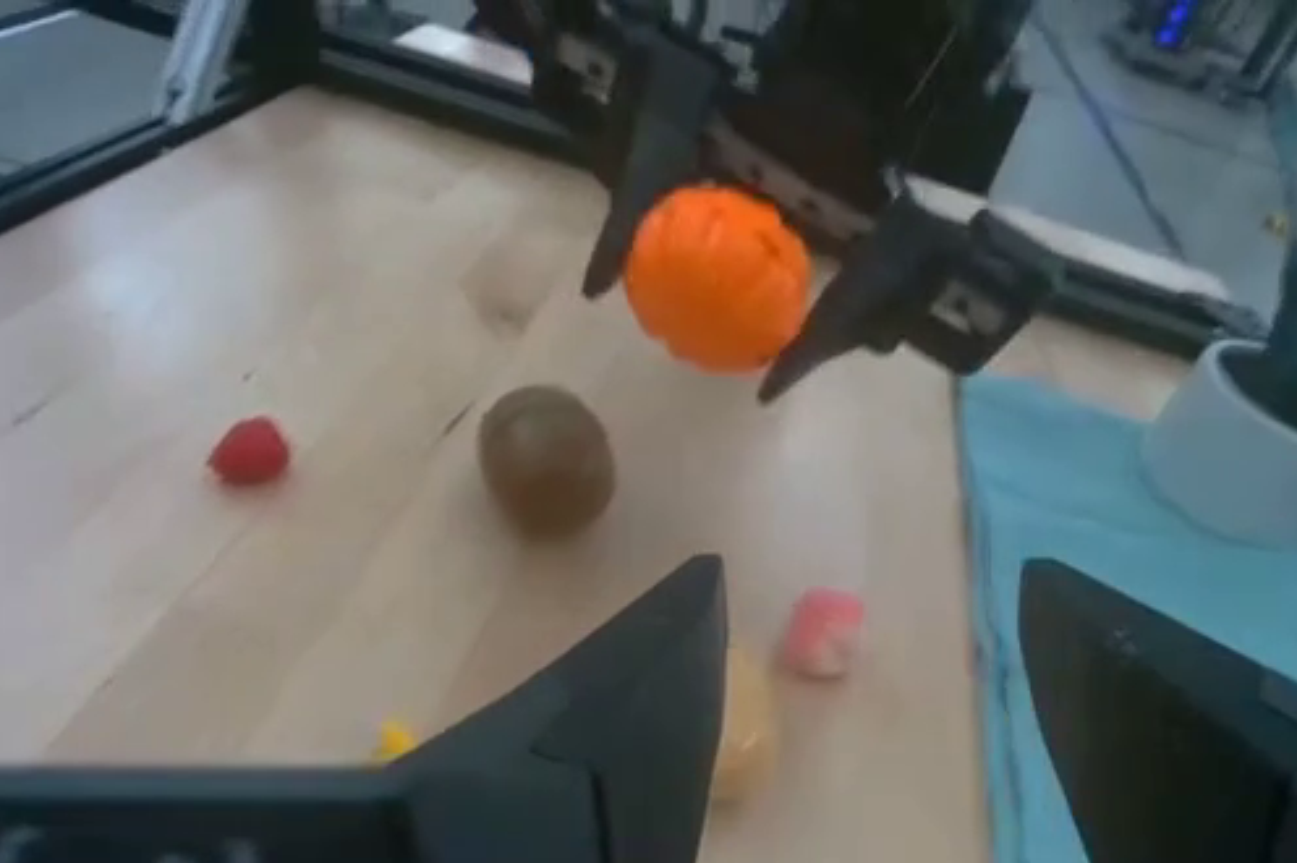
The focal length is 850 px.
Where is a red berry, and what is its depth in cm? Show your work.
Position in the image: (252, 453)
Endpoints: (217, 477), (280, 434)
Size in pixels = √((280 - 217)² + (477 - 434)²) = 76 px
True size ≈ 2.7 cm
Distance = focal length · true size / size in pixels = 850 · 2.7 / 76 = 30.2 cm
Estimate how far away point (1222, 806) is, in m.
0.063
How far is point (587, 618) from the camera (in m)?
0.322
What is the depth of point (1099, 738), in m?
0.083
